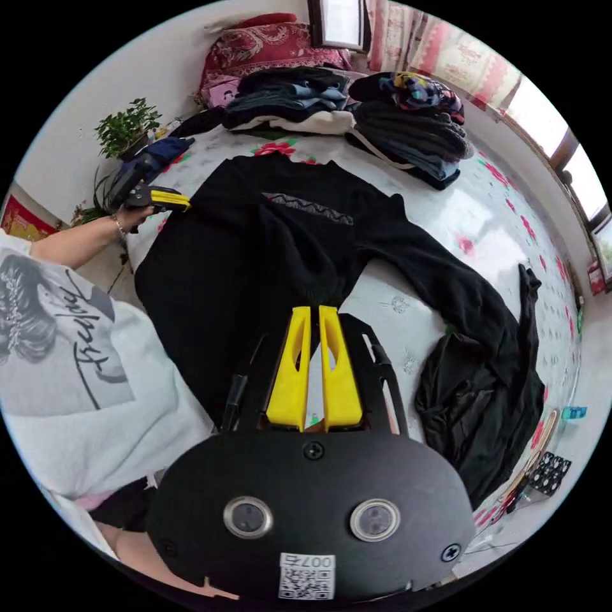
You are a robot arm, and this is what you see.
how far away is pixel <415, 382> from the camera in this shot I'd say 0.327 metres.
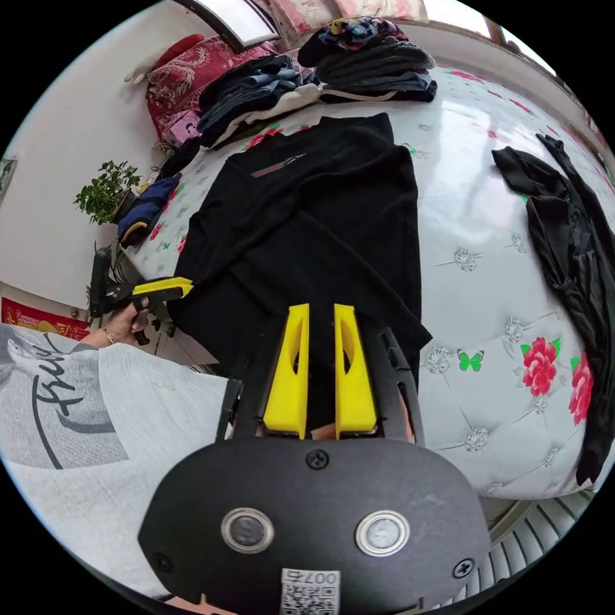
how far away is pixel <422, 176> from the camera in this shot I'd say 0.273 metres.
